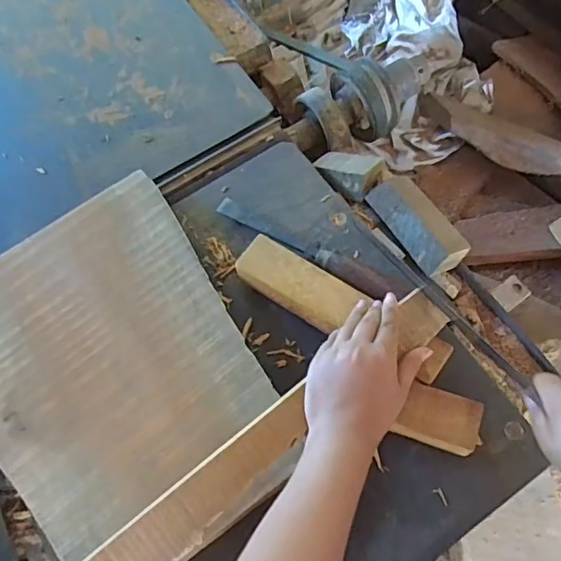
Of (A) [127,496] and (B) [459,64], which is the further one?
(B) [459,64]

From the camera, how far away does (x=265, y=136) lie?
0.66m

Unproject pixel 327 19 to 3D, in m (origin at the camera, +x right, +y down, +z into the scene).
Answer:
(0.101, -0.548, 1.145)

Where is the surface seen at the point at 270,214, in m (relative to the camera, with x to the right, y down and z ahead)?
(-0.010, -0.072, 0.602)

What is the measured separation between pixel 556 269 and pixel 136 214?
0.87m

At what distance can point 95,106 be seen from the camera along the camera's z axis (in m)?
0.70

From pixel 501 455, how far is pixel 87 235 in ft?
1.53

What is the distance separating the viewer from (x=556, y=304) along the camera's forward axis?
1061mm

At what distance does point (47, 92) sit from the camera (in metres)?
0.71

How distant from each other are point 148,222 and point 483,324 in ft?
1.22

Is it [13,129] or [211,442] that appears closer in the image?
[211,442]

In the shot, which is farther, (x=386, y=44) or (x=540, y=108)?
(x=386, y=44)

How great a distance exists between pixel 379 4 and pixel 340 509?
1.25m

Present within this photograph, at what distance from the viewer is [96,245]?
1.924 ft

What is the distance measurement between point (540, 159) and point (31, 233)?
0.93 metres

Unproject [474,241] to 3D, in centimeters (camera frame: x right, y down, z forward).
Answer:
(41.8, -8.5, 113.9)

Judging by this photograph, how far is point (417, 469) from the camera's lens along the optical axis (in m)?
0.49

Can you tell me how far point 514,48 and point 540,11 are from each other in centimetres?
20.1

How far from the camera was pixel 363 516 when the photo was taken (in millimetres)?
474

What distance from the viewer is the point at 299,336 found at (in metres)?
0.55

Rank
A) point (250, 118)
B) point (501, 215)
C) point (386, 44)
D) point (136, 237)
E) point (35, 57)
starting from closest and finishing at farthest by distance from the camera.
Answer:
1. point (136, 237)
2. point (250, 118)
3. point (35, 57)
4. point (501, 215)
5. point (386, 44)

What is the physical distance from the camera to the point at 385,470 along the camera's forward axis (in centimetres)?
48.8

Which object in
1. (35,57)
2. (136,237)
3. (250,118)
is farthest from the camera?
(35,57)
